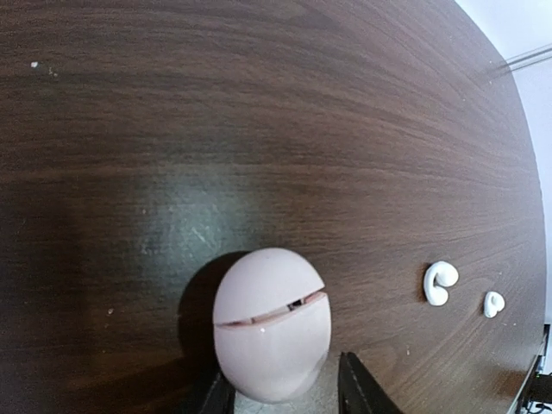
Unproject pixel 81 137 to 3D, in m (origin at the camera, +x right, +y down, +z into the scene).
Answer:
(-0.066, -0.026, 0.077)

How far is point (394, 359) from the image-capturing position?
14.5cm

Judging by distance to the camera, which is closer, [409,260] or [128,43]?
[128,43]

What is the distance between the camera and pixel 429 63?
21.1 centimetres

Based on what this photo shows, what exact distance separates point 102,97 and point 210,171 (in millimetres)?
48

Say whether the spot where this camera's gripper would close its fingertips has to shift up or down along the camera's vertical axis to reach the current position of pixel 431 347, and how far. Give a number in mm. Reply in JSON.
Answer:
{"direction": "down", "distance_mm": 37}

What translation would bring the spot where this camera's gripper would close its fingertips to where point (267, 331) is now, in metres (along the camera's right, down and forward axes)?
(-0.005, -0.021, -0.018)

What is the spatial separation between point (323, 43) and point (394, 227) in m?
0.109

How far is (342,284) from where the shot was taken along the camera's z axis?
12.8 cm

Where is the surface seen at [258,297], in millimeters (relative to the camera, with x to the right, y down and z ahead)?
(-7, 23, 79)

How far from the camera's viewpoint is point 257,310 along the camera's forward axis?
0.078 m

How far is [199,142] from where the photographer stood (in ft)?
0.326

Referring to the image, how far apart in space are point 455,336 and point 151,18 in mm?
276

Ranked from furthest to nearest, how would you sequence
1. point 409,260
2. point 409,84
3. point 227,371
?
point 409,84 > point 409,260 > point 227,371

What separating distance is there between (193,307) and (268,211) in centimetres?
4.5

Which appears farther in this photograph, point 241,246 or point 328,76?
point 328,76

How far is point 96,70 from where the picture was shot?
0.080m

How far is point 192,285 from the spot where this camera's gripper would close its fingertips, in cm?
4.3

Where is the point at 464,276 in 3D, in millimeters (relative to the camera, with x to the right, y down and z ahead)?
(145, 49, 199)

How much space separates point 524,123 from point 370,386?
71.4 centimetres

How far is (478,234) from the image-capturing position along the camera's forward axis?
222 mm

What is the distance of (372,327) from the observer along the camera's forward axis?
0.446ft

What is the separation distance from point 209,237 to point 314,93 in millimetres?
84

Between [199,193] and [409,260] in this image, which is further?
[409,260]

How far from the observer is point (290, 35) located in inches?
5.03

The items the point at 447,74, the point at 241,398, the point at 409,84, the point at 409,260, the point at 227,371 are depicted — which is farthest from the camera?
the point at 447,74

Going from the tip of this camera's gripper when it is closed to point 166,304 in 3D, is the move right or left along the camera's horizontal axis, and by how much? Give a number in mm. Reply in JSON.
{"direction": "left", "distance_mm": 40}
